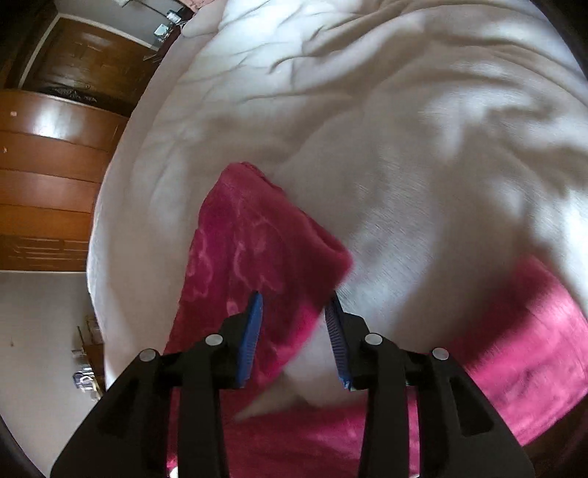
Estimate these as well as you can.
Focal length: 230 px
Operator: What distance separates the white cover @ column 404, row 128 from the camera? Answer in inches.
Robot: Close to 4.4 inches.
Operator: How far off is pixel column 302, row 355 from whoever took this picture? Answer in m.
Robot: Around 0.158 meters.
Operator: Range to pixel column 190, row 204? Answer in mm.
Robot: 251 millimeters from the camera.
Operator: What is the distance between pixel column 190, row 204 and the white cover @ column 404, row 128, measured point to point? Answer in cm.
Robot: Roughly 23.5 centimeters.
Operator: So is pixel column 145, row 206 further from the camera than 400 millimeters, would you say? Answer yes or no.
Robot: no
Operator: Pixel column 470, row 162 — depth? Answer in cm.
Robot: Roughly 8.4 centimeters.
